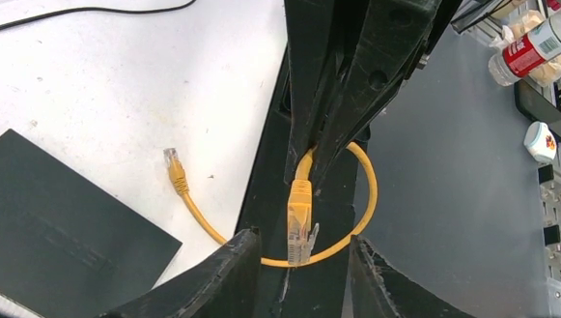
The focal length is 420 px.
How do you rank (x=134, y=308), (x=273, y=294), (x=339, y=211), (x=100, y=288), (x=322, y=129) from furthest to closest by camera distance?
(x=339, y=211) > (x=273, y=294) > (x=100, y=288) > (x=322, y=129) > (x=134, y=308)

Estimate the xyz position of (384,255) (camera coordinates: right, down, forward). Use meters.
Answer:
(0.125, 0.115, 0.483)

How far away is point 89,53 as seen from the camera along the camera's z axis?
421mm

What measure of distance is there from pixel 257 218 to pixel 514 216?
446 millimetres

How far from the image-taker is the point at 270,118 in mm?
487

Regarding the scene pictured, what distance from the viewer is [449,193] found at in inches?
22.72

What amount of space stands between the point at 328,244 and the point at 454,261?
20.2cm

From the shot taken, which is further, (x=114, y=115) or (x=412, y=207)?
(x=412, y=207)

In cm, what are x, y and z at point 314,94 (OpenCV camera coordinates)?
(1.5, -2.8, 18.8)

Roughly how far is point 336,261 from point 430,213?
17.5 centimetres

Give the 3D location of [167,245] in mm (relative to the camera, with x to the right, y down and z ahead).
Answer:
(-94, 73, 356)

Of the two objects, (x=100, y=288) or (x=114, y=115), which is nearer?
(x=100, y=288)

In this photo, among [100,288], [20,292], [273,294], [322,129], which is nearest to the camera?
[322,129]

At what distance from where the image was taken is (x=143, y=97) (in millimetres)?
427

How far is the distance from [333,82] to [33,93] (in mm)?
303

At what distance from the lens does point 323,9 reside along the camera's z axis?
0.516 ft

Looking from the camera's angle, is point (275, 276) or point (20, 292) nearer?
point (20, 292)

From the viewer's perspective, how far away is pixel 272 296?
0.40 m

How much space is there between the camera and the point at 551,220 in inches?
26.18

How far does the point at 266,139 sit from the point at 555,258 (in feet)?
1.71

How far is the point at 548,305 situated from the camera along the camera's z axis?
59.1cm

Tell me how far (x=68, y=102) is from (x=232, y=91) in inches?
6.38

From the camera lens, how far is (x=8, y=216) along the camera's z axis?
1.034ft
